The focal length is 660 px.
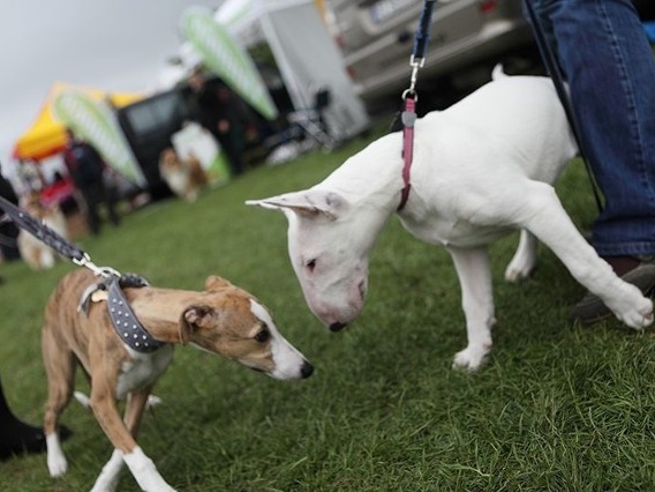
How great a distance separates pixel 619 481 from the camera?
1.64 meters

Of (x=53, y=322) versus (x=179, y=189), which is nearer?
(x=53, y=322)

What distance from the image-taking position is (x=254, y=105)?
1523cm

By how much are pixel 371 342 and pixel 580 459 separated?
146 centimetres

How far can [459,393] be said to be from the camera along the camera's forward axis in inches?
93.9

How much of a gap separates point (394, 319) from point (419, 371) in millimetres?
604

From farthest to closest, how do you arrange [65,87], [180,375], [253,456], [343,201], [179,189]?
[65,87] → [179,189] → [180,375] → [253,456] → [343,201]

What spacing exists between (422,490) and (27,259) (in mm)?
13353

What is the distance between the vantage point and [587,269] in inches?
87.8

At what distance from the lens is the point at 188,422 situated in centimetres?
311

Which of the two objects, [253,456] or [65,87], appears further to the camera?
[65,87]

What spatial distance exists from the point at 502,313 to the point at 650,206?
2.67ft

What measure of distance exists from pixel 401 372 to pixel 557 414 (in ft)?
2.87

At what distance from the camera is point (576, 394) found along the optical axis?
6.78ft

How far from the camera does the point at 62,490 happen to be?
2.80m

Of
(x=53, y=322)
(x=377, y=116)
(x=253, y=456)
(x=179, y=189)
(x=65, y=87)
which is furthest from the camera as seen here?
(x=65, y=87)

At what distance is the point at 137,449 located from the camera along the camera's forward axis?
2479 mm

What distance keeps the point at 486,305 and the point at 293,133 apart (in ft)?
43.9

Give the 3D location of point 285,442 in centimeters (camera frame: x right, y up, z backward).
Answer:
(-16, -75, -255)

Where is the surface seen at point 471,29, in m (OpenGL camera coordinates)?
(1.35, 2.03, -6.21)

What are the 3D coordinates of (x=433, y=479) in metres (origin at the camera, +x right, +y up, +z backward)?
(0.31, -0.69, -1.95)

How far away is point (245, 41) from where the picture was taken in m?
17.2

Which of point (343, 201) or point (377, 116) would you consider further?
point (377, 116)
